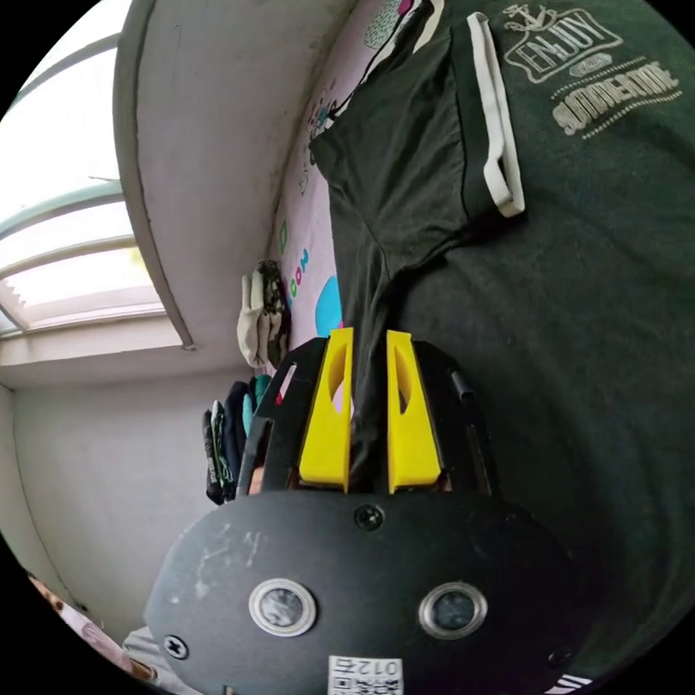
Prompt: Please tell me the depth of the point at (527, 234) as seen from the camera. Report lengths in millimetres. No need to be exact.
Response: 104

Prompt: How far are the point at (284, 266) and the point at (446, 197) from each other? Report lengths in millimetres. No need to be exact.
Response: 598

Prompt: Tell me the distance from the viewpoint to the point at (264, 271). Report lengths in millimetres. No need to be exact.
Response: 731

